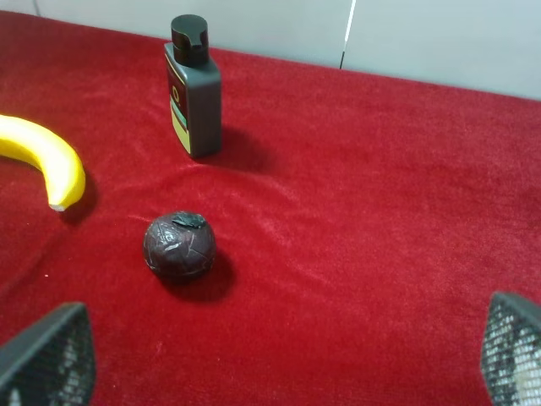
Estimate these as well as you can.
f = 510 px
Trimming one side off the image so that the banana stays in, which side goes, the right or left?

right

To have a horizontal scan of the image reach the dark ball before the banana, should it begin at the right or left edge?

right

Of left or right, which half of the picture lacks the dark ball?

right

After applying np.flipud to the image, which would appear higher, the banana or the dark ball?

the dark ball

